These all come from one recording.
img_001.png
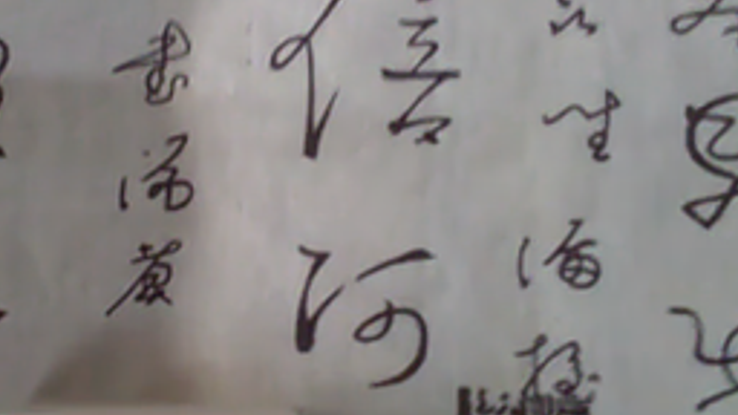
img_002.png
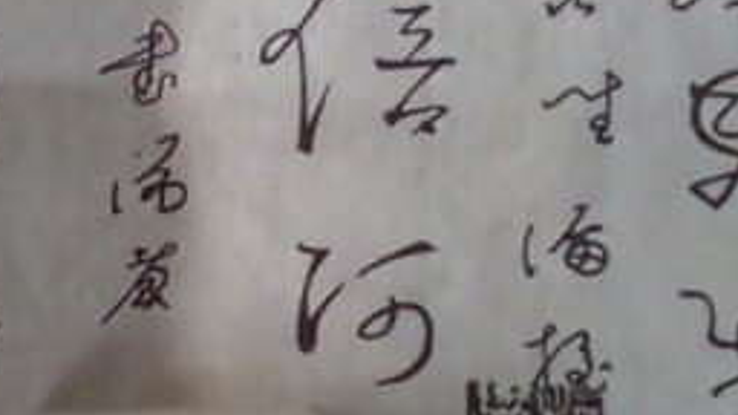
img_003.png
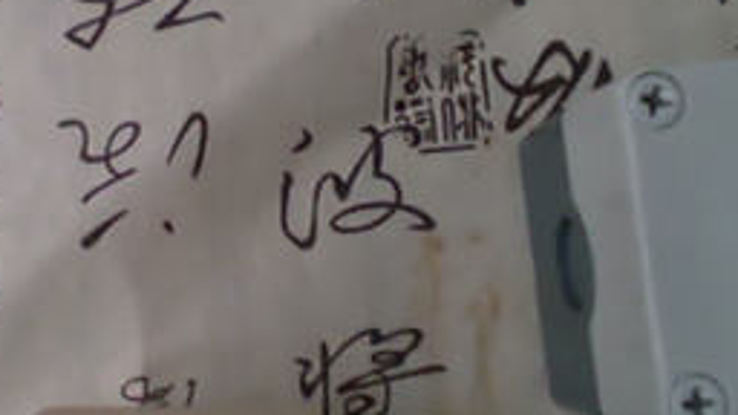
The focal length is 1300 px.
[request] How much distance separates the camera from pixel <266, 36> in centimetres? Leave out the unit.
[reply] 33.5
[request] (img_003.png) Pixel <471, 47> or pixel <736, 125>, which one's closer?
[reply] pixel <736, 125>
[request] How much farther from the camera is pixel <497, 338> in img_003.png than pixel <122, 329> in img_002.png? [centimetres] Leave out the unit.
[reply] 4.9
